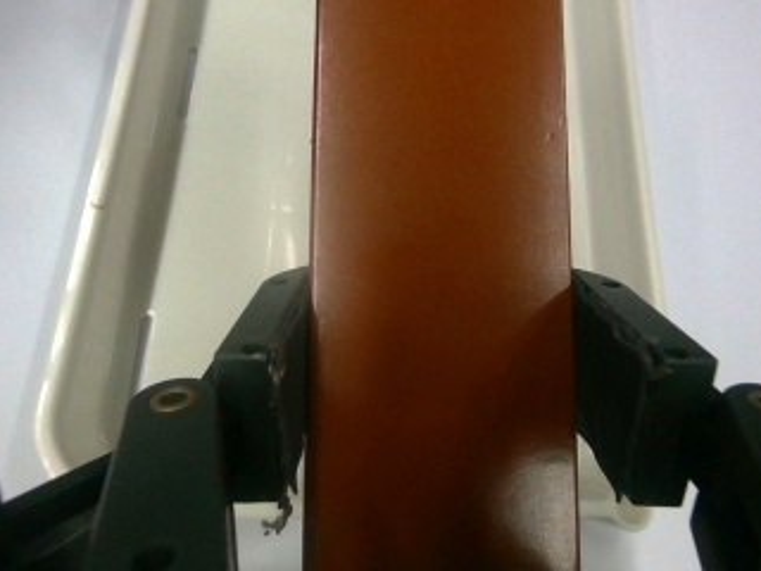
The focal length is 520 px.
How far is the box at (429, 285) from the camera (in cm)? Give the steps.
Real size ≈ 4.3 cm
Opposite edges: (312, 285), (569, 285)
Apparent size = 569 - 312 = 257 px
Depth = focal length * real size / apparent size = 520 * 4.3 / 257 = 8.7 cm
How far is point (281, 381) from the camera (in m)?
0.07
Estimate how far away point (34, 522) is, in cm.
5.8
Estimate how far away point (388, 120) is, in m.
0.09
